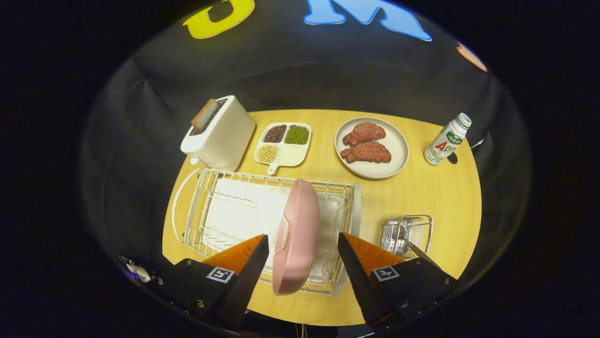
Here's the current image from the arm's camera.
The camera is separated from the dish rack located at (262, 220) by 34.6 centimeters.
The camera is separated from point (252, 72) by 37.4 centimeters.
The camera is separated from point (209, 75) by 36.4 centimeters.
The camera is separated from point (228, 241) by 33.3 centimeters.
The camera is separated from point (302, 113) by 49.6 centimeters.
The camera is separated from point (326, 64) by 31.9 centimeters.
